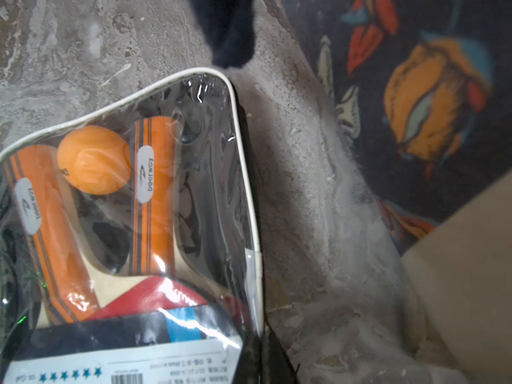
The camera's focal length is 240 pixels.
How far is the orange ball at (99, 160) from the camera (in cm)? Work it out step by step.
Real size ≈ 4.4 cm
Edge pixels: (57, 160), (130, 160)
Apparent size = 130 − 57 = 73 px
Depth = focal length × real size ÷ apparent size = 240 × 4.4 ÷ 73 = 14.5 cm
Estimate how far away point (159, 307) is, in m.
0.114
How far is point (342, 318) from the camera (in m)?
0.143
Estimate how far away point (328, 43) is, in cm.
8.2
